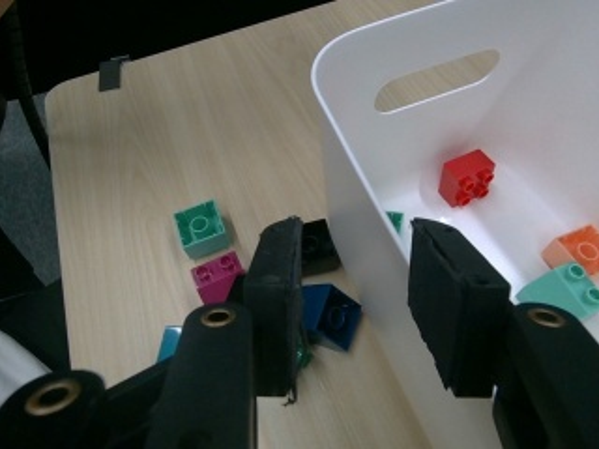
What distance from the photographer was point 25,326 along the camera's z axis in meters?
0.368

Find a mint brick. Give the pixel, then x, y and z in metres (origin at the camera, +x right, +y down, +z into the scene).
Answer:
(569, 287), at (0.159, 0.037, 0.229)

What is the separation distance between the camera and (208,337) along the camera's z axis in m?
0.065

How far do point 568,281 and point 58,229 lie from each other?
0.365 meters

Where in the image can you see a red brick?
(467, 174)

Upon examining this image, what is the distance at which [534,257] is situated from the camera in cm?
27.4

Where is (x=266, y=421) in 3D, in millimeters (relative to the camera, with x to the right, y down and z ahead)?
(-19, 118, 244)

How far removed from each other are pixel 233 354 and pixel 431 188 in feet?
0.913

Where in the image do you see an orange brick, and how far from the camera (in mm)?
(581, 249), 253 mm

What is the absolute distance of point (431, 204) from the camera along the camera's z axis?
305 millimetres

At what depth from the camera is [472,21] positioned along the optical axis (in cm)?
20.9

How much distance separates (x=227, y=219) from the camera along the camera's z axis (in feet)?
1.054

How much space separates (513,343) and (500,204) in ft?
0.860

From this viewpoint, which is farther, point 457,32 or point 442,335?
point 457,32

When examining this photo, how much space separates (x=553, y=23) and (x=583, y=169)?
9.5cm

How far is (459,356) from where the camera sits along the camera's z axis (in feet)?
0.243

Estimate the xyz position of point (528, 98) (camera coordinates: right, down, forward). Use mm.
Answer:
(153, -84, 262)

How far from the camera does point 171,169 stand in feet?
1.159

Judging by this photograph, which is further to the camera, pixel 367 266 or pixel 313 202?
pixel 313 202

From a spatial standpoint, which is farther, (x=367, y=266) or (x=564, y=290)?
(x=564, y=290)
